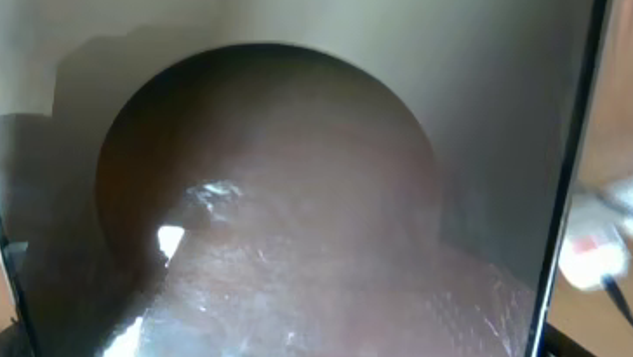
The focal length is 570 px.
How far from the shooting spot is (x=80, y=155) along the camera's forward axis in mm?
74

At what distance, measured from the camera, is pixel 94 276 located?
3.20 inches

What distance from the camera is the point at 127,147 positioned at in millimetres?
74

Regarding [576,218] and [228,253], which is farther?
[576,218]

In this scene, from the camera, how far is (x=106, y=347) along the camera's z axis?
86 mm

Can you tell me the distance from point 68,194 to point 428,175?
0.050 m

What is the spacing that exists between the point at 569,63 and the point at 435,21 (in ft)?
0.058

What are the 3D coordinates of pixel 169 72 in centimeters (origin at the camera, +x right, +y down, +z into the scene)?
(-1.9, -1.4, 7.1)

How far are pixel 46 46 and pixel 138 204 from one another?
0.96 inches

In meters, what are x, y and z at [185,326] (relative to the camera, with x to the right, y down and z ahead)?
(-0.020, 0.022, 0.085)

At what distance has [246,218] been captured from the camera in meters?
0.080

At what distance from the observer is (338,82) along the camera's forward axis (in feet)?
0.240

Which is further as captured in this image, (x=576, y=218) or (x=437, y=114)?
(x=576, y=218)

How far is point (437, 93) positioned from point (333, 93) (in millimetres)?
13

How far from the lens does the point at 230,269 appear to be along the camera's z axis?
0.083 meters

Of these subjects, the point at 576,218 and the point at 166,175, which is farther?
the point at 576,218

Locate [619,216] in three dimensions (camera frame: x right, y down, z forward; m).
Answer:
(0.245, 0.031, 0.479)

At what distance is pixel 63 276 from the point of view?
81mm

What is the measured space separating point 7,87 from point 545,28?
67 mm

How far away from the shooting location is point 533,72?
72mm
